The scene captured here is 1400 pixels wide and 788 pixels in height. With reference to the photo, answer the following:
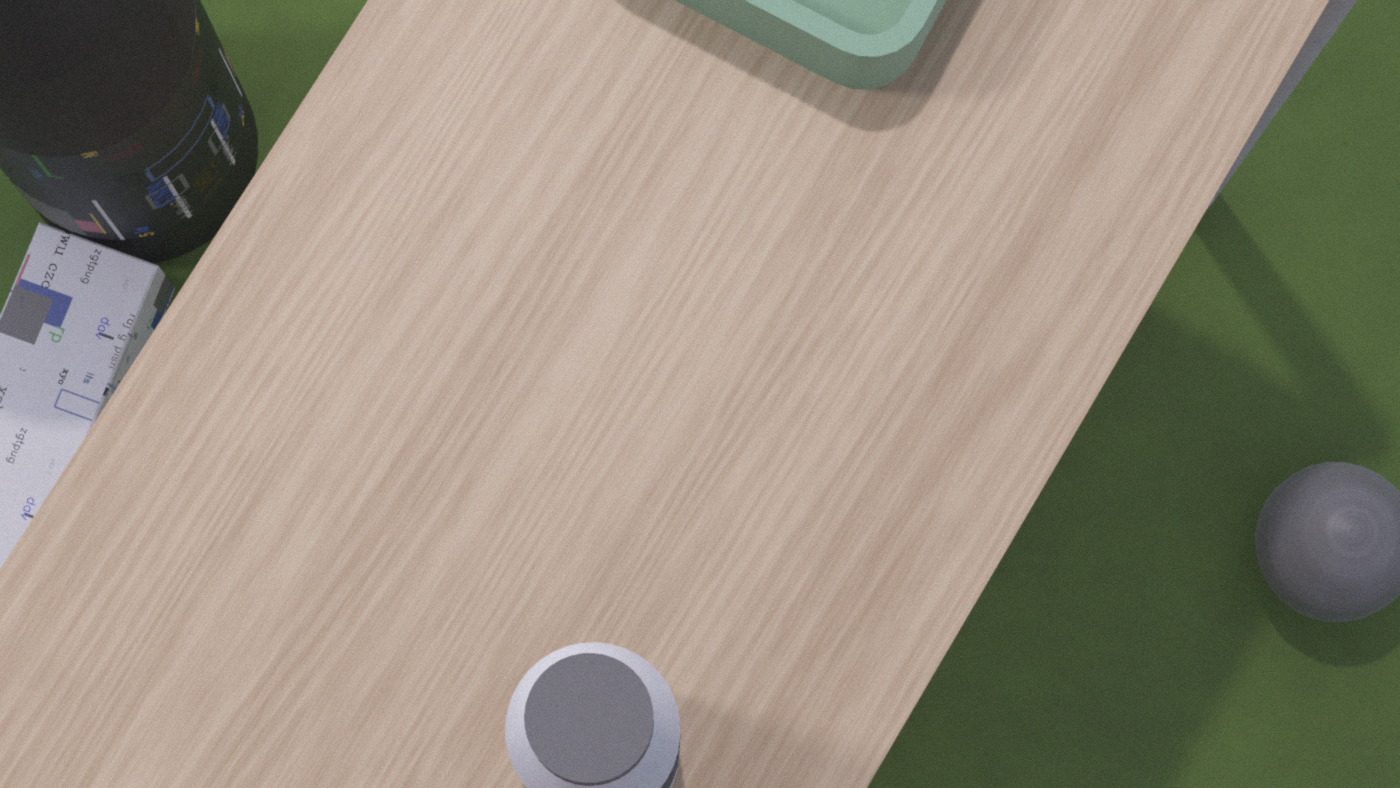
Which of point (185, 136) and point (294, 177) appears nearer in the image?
point (294, 177)

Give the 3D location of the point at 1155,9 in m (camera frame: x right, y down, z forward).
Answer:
(0.129, -0.108, 0.876)

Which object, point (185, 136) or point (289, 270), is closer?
point (289, 270)

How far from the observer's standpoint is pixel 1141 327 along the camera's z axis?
114.3 cm

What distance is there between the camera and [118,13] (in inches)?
35.96

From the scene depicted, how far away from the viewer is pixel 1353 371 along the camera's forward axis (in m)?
1.141

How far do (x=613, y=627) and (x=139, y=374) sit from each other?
148 mm

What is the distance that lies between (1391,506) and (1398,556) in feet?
0.058

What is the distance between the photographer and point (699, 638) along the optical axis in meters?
0.843

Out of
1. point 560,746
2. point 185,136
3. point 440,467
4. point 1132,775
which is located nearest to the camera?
point 560,746

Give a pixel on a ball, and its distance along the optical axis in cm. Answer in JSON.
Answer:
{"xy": [1332, 542], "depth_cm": 107.3}

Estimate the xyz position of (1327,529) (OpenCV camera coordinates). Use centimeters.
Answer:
(21.7, 4.7, 107.4)

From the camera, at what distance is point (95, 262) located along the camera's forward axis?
1103 mm

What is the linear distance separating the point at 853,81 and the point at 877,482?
11.2cm

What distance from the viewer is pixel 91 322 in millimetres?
1099

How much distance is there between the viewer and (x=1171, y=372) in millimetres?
1140

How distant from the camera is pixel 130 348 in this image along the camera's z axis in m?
1.107

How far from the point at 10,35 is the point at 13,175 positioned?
0.150m
